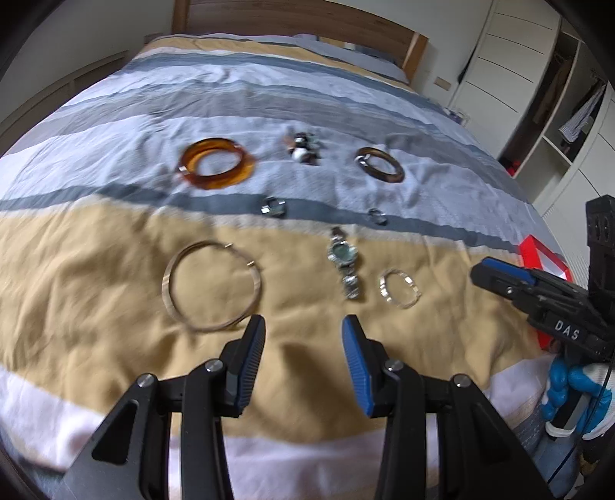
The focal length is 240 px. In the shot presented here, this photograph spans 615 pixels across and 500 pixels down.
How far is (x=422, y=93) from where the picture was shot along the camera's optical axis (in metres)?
1.457

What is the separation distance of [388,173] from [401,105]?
54.8 centimetres

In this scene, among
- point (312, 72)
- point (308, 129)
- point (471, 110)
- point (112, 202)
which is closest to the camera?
point (112, 202)

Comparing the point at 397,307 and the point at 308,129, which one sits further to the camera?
the point at 308,129

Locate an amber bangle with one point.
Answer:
[218,163]

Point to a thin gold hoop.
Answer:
(212, 286)

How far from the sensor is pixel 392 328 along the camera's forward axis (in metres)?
0.156

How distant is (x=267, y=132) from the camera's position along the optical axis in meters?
0.282

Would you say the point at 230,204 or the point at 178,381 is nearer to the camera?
the point at 178,381

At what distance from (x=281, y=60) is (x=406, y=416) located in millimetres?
1168

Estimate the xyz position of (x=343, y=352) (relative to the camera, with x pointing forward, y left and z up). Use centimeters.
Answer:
(13.6, -2.4, -5.7)

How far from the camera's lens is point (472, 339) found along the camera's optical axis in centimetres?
17.2

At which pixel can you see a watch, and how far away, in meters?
[344, 261], 0.188 meters

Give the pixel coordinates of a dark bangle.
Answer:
[379,164]

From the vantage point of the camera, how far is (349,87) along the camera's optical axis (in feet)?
1.974

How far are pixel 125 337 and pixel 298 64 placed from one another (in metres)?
1.092

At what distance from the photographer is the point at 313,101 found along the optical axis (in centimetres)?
42.1

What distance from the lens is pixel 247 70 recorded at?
0.545 m

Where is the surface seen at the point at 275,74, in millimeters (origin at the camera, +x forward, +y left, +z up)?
(542, 86, 552)

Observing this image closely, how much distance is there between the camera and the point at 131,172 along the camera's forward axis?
190mm

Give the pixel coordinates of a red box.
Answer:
(546, 261)

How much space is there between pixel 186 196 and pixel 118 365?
155mm
